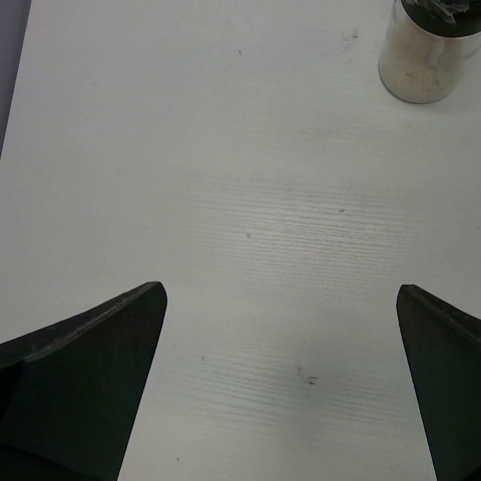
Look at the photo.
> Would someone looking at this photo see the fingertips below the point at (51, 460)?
no
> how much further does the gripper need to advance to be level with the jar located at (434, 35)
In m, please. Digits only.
0.153
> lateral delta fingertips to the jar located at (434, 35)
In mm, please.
right by 85
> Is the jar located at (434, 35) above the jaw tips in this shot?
yes
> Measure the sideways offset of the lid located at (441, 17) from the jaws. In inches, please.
right by 3.3
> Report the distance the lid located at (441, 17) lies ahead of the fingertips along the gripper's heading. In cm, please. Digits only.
14.7
